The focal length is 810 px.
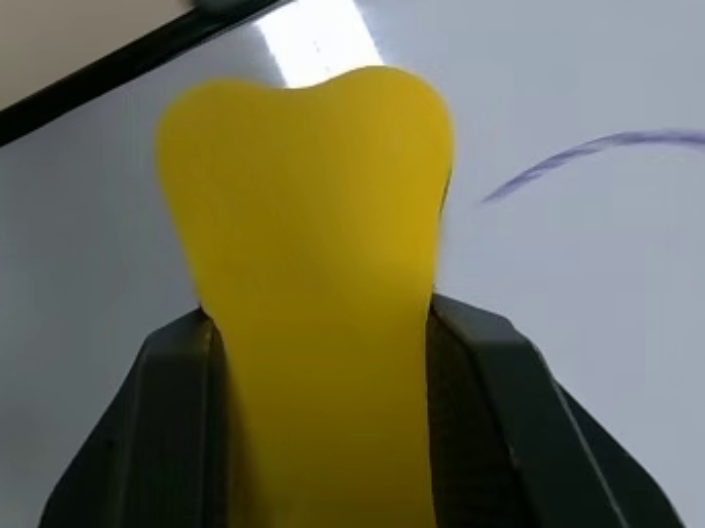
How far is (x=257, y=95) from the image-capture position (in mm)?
90

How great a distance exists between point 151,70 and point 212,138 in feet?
0.073

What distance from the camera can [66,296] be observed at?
0.104 meters

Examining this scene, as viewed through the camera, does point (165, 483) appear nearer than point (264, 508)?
Yes

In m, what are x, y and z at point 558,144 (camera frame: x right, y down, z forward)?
(0.026, -0.015, 0.108)

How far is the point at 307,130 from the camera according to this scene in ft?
0.299

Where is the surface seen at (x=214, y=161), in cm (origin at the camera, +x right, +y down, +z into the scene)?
(-1.6, -1.2, 9.1)

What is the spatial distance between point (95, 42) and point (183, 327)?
0.152 ft

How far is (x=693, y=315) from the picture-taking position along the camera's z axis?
10.8 centimetres

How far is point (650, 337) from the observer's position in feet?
0.352

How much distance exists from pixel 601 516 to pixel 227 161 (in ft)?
0.171

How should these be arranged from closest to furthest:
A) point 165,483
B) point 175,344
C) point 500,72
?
1. point 165,483
2. point 175,344
3. point 500,72

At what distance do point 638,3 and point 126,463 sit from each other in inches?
3.38

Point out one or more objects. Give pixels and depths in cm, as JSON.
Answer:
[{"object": "yellow eraser", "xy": [317, 321], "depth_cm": 9.2}]

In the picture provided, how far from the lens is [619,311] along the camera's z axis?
0.108 metres

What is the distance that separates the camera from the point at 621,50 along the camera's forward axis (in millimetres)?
109

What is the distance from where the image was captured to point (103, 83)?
10.7 centimetres
